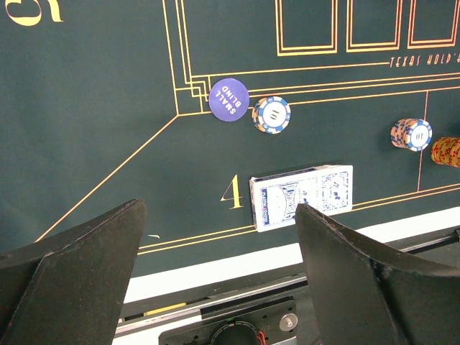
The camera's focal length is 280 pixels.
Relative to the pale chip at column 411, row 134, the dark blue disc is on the left in the image.
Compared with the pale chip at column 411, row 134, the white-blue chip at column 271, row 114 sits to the left in the photo.
